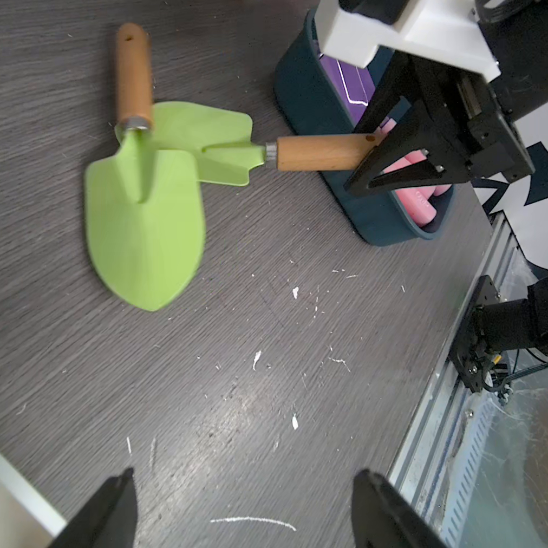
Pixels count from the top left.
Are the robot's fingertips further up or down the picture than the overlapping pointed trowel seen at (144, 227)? down
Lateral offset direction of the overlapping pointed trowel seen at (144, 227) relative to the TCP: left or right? left
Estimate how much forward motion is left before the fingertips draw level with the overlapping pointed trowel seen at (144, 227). 0.15 m
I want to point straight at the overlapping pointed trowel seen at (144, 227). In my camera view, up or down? up
